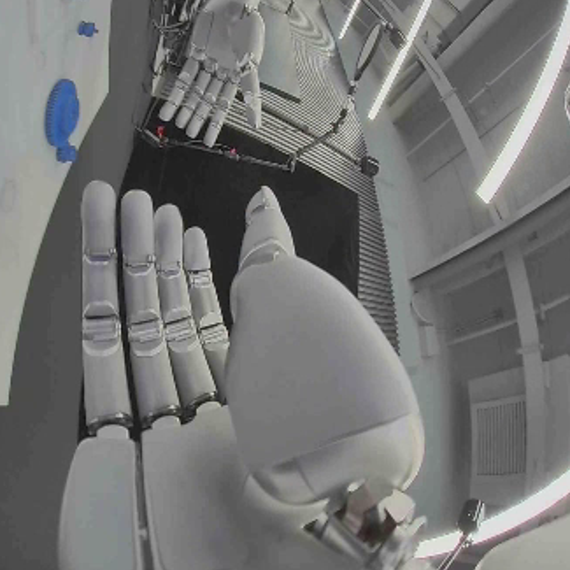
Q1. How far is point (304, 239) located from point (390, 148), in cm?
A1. Roughly 209.6 cm.

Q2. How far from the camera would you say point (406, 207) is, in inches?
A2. Around 90.8 in.

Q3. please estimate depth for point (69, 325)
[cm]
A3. That's 31.8 cm.

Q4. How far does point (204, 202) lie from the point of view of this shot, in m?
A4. The depth is 0.981 m.

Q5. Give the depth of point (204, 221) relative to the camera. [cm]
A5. That's 96.1 cm.

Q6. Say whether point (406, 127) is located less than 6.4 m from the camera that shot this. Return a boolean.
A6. true

